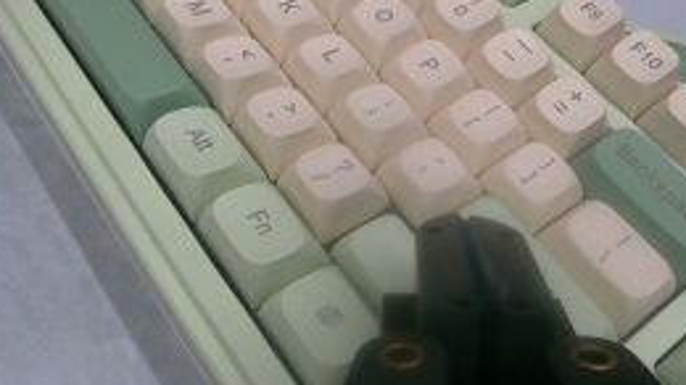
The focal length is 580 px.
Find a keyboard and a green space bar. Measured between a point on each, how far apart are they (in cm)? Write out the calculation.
Keyboard: pixel (307, 90), depth ≈ 13.2 cm
Green space bar: pixel (143, 83), depth ≈ 12.2 cm
Gap in the image plane ≈ 3.3 cm
Depth gap = 13.2 - 12.2 = 1.0 cm
Straight-line distance = sqrt(gap in the image plane^2 + depth gap^2) = sqrt(3.3^2 + 1.0^2) = 3.4 cm
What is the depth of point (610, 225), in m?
0.120
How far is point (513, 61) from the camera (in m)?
0.138
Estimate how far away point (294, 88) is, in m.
0.128
